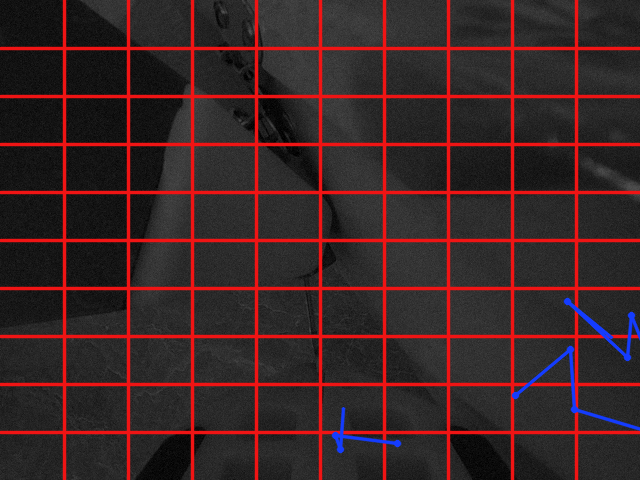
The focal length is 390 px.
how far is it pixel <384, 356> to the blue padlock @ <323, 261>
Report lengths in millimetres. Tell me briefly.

Just about 101 millimeters.

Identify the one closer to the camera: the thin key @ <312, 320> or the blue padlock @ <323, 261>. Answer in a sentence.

Pretty sure it's the blue padlock.

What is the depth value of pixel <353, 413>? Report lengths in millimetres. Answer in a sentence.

Its depth is about 71 millimeters.

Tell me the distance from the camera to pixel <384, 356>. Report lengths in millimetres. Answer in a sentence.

Pixel <384, 356> sits about 174 millimeters away.

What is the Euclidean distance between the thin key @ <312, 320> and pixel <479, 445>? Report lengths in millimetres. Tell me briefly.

Best guess: 138 millimeters.

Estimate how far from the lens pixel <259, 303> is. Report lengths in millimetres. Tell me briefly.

About 221 millimeters.

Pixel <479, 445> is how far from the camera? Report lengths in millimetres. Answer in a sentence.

I'd estimate 59 millimeters.

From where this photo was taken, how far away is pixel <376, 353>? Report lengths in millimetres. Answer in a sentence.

That's 176 millimeters.

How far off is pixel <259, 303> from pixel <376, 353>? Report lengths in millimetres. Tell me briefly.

Around 76 millimeters, point to point.

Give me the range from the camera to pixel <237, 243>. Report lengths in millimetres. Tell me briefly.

Somewhere near 67 millimeters.

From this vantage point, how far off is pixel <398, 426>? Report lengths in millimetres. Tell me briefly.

72 millimeters, roughly.

